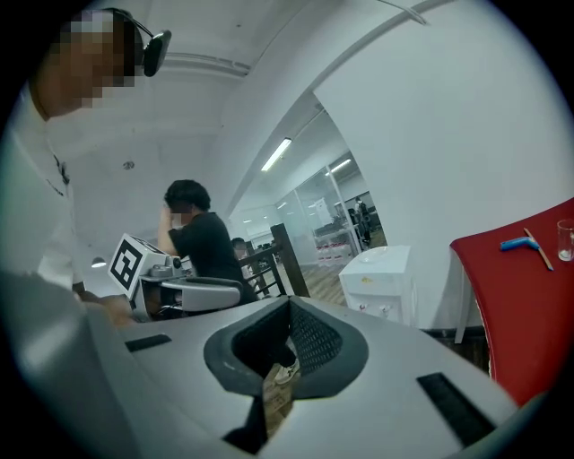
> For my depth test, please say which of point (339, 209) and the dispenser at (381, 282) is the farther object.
point (339, 209)
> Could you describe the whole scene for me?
A wide-angle view from a gripper shows a bright, white-walled indoor space with a person close by on the left and another in a dark shirt further back. A white boxy appliance stands near the middle, and on the right a red-topped table holds a blue-handled tool and a clear glass. Behind them, a glass-walled area stretches into the background under ceiling lights.
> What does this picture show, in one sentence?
It shows a fisheye view over a gripper in a white office-like room, with people on the left and a red-topped table on the right.
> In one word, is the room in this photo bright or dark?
Bright
